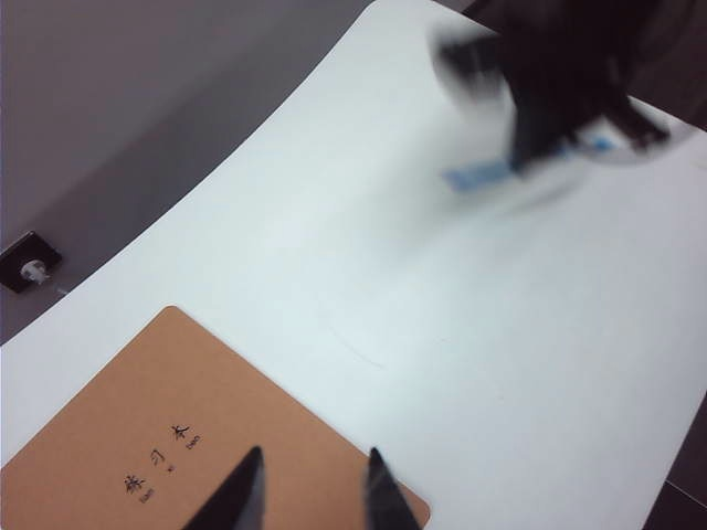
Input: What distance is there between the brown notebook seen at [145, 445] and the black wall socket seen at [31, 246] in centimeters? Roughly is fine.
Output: 58 cm.
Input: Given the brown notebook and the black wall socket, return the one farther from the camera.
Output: The black wall socket.
